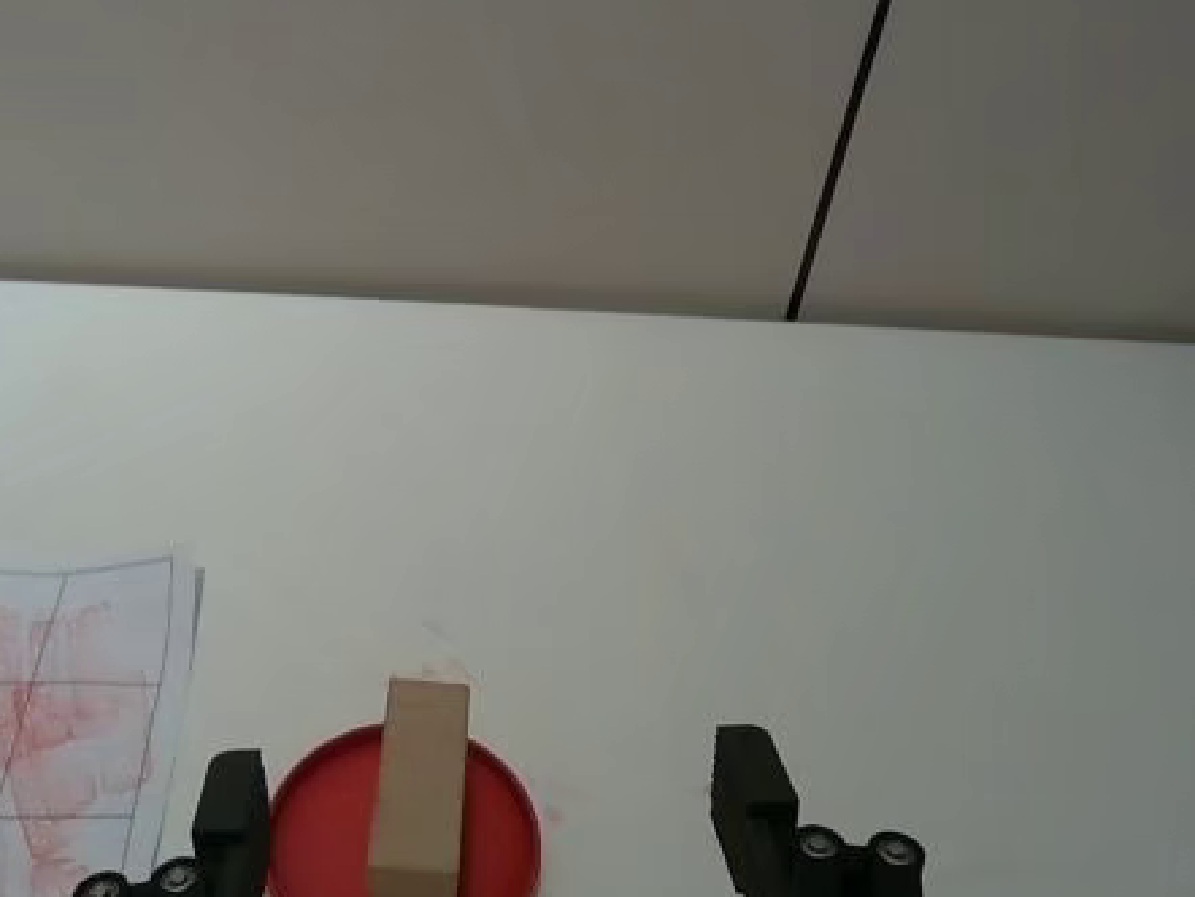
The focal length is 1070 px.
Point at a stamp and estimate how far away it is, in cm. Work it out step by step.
Pixel: (417, 801)
Edges: (378, 804), (464, 811)
Size in the image = sqrt((464 - 378)^2 + (811 - 804)^2) = 86 px
Real size ≈ 1.8 cm
Depth = focal length * real size / size in the image = 1070 * 1.8 / 86 = 22.4 cm
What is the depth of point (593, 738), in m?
0.276
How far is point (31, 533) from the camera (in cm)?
31.6
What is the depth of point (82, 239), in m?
0.393
